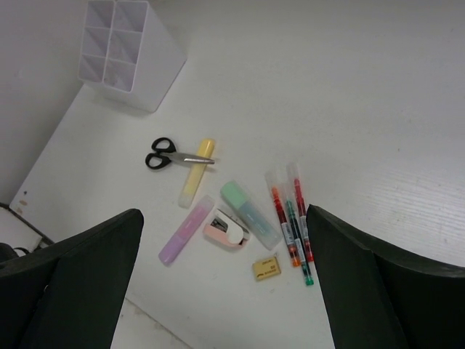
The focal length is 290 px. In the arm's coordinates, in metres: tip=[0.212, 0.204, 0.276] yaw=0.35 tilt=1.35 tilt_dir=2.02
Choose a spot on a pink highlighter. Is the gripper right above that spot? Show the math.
Pink highlighter: at (204, 206)
Where the gripper would land: (309, 273)
Gap right in the image ≈ -0.148 m
Gap up in the image ≈ 0.108 m
Image right, in the arm's axes = (cos(yaw), sin(yaw)) = (cos(0.35), sin(0.35)) = (0.939, 0.343)
Image up, in the arm's axes = (-sin(yaw), cos(yaw)) = (-0.343, 0.939)
Move = gap right × image right + gap up × image up = -0.148 × (0.939, 0.343) + 0.108 × (-0.343, 0.939) = (-0.176, 0.051) m
New position = tip + move = (0.212, 0.204) + (-0.176, 0.051) = (0.036, 0.255) m
Length of the move = √((-0.176)² + 0.051²) = 0.183 m
Lined up (within 0.02 m)? 0.183 ≥ 0.02, so no
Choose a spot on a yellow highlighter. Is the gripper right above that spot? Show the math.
Yellow highlighter: at (207, 145)
Where the gripper would land: (309, 273)
Gap right in the image ≈ -0.141 m
Gap up in the image ≈ 0.210 m
Image right, in the arm's axes = (cos(yaw), sin(yaw)) = (cos(0.35), sin(0.35)) = (0.939, 0.343)
Image up, in the arm's axes = (-sin(yaw), cos(yaw)) = (-0.343, 0.939)
Move = gap right × image right + gap up × image up = -0.141 × (0.939, 0.343) + 0.210 × (-0.343, 0.939) = (-0.204, 0.149) m
New position = tip + move = (0.212, 0.204) + (-0.204, 0.149) = (0.008, 0.353) m
Length of the move = √((-0.204)² + 0.149²) = 0.253 m
Lined up (within 0.02 m)? 0.253 ≥ 0.02, so no
